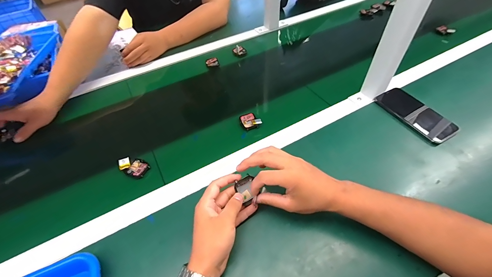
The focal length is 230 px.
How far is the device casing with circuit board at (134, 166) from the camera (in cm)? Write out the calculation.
Edges: (117, 160), (148, 170)
True size across the view ≈ 6.3 cm
Size in the image = √((148 - 117)² + (170 - 160)²) = 33 px
Depth = focal length · true size / size in the image = 230 · 6.3 / 33 = 43.9 cm
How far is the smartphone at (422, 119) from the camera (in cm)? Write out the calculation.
Edges: (382, 93), (450, 137)
True size across the view ≈ 18.0 cm
Size in the image = √((450 - 382)² + (137 - 93)²) = 81 px
Depth = focal length · true size / size in the image = 230 · 18.0 / 81 = 51.1 cm
